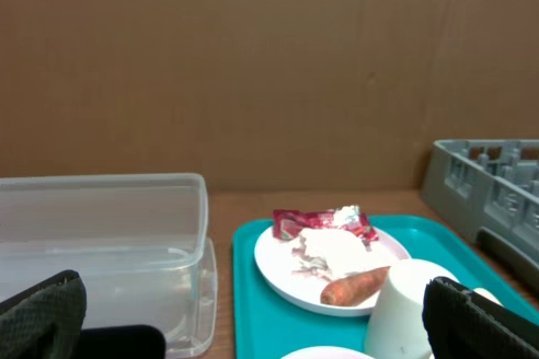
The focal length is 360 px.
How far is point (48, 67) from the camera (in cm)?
57.2
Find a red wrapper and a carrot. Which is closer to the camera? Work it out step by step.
Red wrapper: at (293, 220), depth ≈ 46.6 cm
Carrot: at (348, 290), depth ≈ 36.0 cm
Depths: 36.0 < 46.6
Closer: carrot
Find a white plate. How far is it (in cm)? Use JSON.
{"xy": [300, 288], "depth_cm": 39.8}
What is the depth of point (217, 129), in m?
0.616
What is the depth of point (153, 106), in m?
0.597
